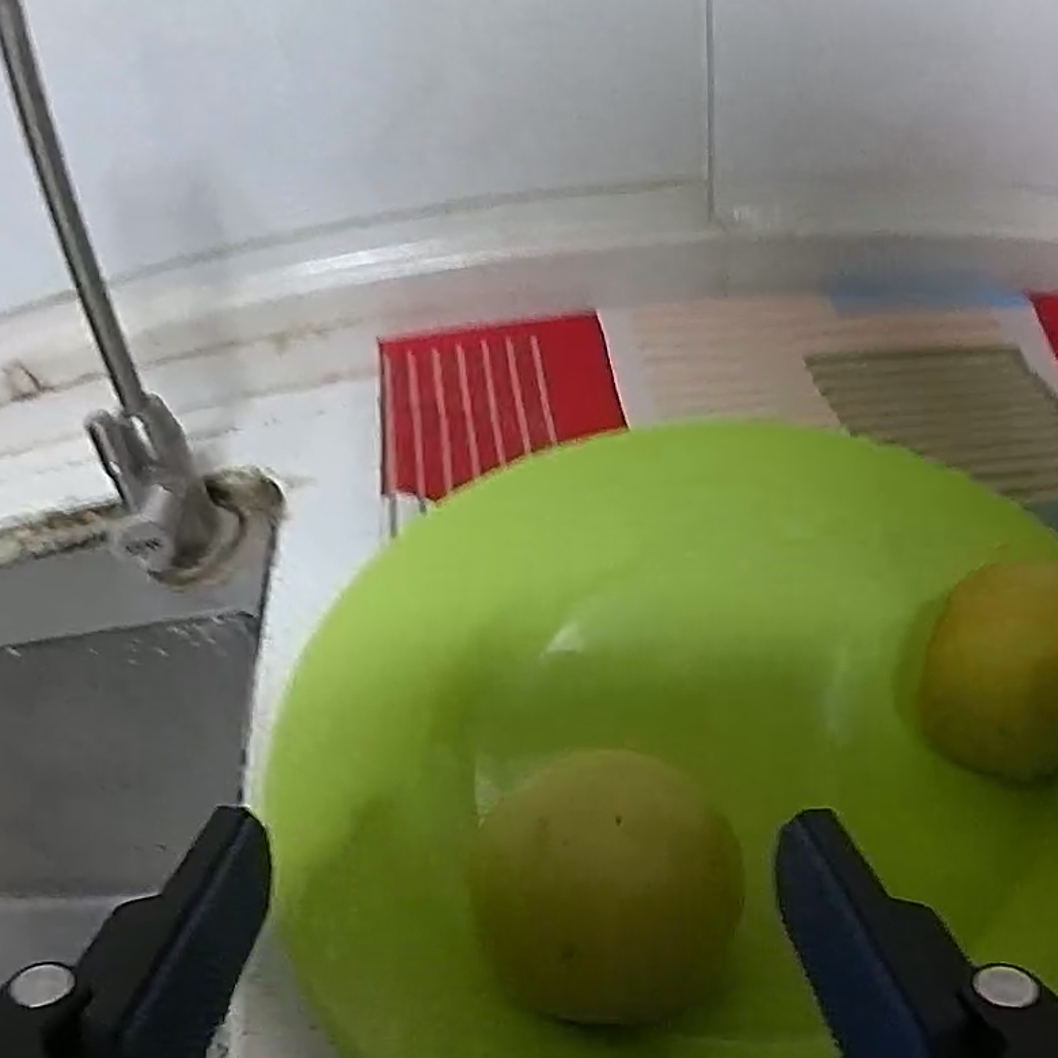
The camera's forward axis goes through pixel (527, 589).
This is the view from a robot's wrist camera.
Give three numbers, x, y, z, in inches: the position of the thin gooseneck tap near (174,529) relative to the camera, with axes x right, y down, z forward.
(-4.4, -0.9, 9.9)

